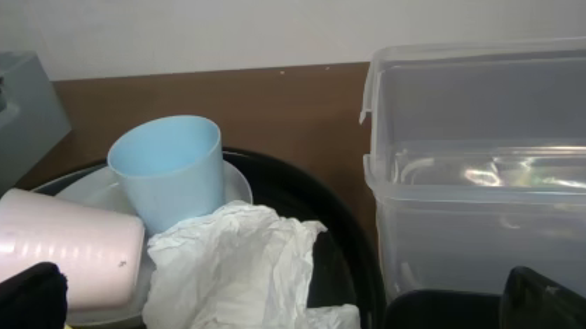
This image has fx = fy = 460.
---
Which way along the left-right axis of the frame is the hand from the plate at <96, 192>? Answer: Right
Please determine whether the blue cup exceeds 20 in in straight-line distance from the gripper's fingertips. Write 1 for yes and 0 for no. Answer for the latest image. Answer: 0
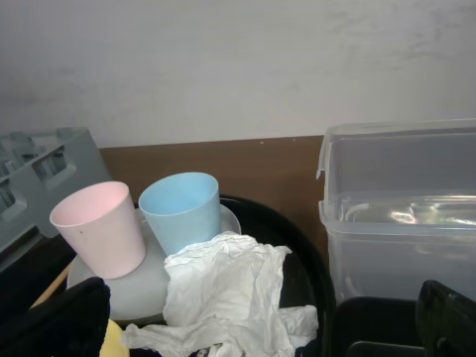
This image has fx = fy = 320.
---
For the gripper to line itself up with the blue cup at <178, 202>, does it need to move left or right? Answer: Left
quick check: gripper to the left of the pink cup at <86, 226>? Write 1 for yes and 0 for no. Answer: 0
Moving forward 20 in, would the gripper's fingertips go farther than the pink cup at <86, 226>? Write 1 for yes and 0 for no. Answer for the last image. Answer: 1
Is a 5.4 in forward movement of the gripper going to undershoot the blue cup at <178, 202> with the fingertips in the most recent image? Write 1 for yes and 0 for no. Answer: 1
